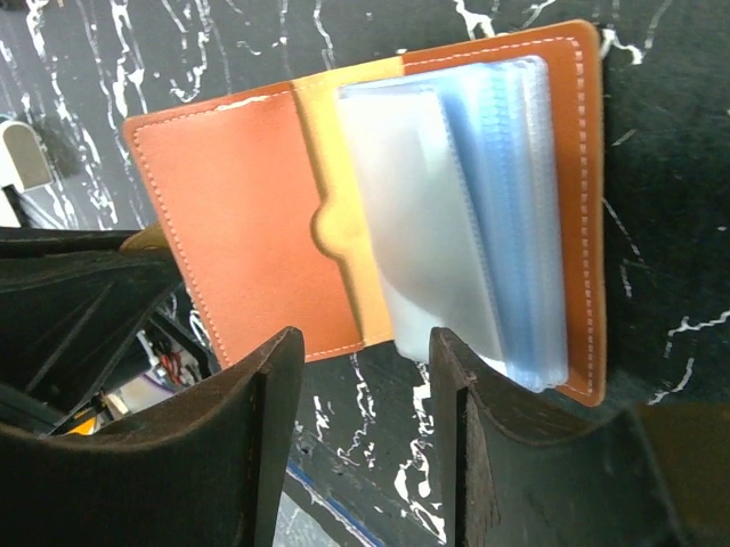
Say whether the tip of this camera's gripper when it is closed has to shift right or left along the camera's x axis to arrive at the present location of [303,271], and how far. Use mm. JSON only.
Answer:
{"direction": "left", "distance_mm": 22}

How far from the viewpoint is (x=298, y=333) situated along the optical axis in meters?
0.141

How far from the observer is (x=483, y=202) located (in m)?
0.127

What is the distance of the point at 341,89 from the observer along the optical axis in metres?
0.151

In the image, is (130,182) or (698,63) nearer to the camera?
(698,63)

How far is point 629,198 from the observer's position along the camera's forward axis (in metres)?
0.118

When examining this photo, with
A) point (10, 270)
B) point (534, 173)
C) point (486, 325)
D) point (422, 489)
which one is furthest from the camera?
point (422, 489)

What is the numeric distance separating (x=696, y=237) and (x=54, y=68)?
395mm

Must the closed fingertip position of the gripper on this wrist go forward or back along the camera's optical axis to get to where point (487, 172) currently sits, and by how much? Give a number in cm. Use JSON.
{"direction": "back", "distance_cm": 2.7}

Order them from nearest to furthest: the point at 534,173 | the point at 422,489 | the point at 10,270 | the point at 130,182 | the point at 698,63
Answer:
the point at 698,63, the point at 534,173, the point at 10,270, the point at 422,489, the point at 130,182

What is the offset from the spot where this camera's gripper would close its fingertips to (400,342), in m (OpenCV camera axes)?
(0.014, 0.006, 0.028)

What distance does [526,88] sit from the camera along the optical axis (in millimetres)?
112

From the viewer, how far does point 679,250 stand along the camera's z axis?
0.115 meters

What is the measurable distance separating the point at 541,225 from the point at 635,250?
0.081 feet

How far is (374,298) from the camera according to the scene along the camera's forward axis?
187mm

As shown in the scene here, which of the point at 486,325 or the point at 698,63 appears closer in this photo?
the point at 698,63

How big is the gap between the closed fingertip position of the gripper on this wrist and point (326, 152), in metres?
0.062

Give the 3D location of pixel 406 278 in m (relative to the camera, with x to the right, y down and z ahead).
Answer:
(0.014, 0.002, 0.159)

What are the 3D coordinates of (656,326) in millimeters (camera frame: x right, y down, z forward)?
(78, 14, 127)

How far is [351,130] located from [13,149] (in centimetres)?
42.2

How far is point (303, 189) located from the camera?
170 mm

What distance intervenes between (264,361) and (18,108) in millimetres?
474

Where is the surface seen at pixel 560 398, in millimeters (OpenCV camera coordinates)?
(65, 41, 160)

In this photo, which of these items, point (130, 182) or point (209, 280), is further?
point (130, 182)

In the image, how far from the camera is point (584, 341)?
0.137 metres

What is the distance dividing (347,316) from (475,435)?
0.117m

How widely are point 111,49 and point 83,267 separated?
15.5 centimetres
